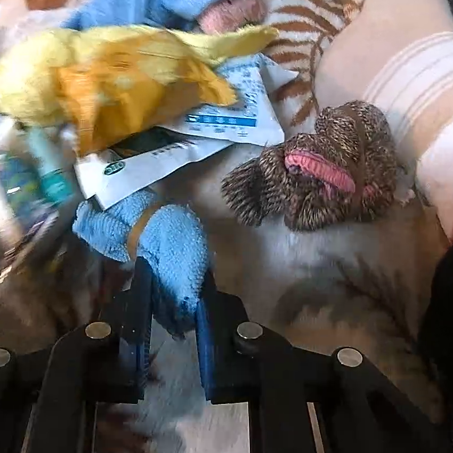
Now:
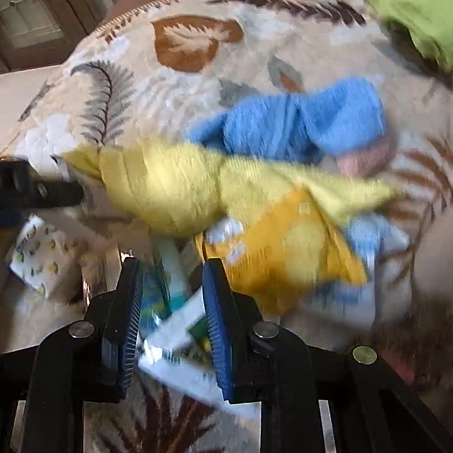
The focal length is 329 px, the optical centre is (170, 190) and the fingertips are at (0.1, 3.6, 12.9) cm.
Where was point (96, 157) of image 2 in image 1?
out of view
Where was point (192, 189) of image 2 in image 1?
[46, 60]
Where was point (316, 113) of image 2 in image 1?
out of view
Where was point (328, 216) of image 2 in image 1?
[188, 46]
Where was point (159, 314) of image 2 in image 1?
[32, 194]
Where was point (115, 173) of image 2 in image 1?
out of view
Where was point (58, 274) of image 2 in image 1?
out of view
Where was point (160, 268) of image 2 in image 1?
[31, 157]
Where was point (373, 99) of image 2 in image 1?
out of view
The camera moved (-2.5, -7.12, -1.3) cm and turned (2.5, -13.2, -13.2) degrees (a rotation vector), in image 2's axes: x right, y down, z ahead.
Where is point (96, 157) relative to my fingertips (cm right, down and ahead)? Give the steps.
Same point in image 1: out of view, so can't triangulate
Depth by eye ≈ 23.0 cm
Right of the camera ≈ -5.3 cm
Down from the camera ≈ -2.4 cm
Offset = (right, down, depth) - fingertips = (-5.3, -2.4, 23.0) - (0.1, 3.6, 12.9) = (-5.4, -6.0, 10.1) cm
Between the fingers? no
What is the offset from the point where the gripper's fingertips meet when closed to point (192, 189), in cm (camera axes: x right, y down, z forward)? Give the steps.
Same point in image 1: (46, 60)
Lens distortion: too large to triangulate
Depth by eye ≈ 18.5 cm
Right of the camera = (x - centre x) · depth / focal length = (192 - 170) · 18.5 / 329 = 1.2 cm
Down from the camera = (y - centre y) · depth / focal length = (189 - 190) · 18.5 / 329 = -0.1 cm
Offset = (right, down, depth) - fingertips = (1.2, -0.1, 18.5) - (0.1, 3.6, 12.9) = (1.1, -3.7, 5.6) cm
Between the fingers? no
